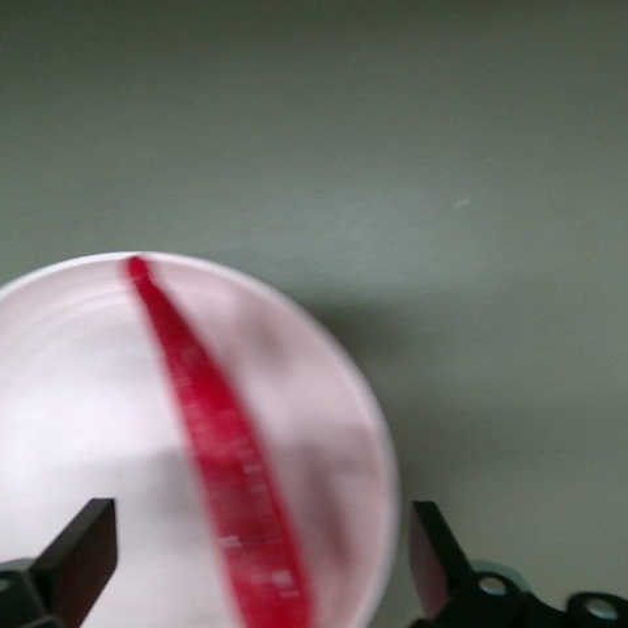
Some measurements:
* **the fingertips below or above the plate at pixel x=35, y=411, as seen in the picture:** Below.
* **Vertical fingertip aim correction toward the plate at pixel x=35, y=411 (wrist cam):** Up.
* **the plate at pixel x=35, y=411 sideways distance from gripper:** Left by 10.0 cm.
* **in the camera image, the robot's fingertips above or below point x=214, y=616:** Above.
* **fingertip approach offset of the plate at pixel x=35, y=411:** 5.0 cm.
